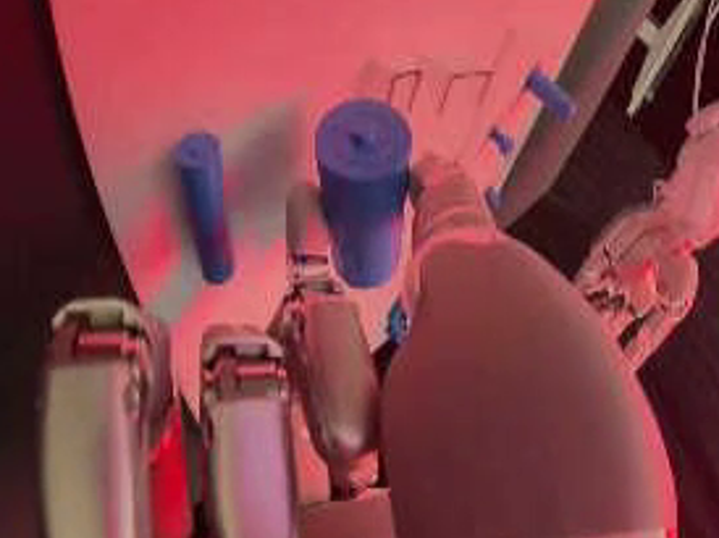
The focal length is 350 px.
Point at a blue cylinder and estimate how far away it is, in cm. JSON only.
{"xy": [195, 161], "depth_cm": 9.1}
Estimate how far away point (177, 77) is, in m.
0.083
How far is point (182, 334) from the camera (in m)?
0.150
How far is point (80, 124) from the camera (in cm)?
6.9
